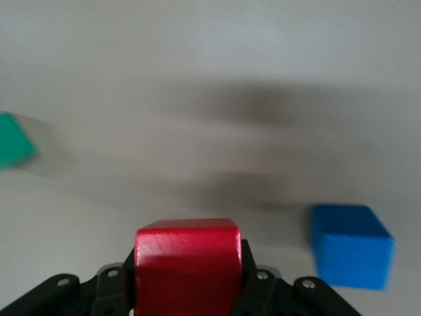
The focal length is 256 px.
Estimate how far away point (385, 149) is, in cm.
21.0
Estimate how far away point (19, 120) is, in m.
0.274
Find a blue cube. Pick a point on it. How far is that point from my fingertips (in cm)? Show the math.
Where the fingertips would meet: at (195, 251), depth ≈ 16.4 cm
Blue cube: at (351, 245), depth ≈ 19.2 cm
Ahead = object depth − fingertip depth = 19.2 − 16.4 = 2.8 cm
Right of the fingertips ≈ 11.6 cm
Down from the fingertips ≈ 0.6 cm
Total distance = √(ahead² + right² + down²) = √(2.8² + 11.6² + 0.6²) = 11.9 cm
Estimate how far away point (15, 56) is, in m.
0.250
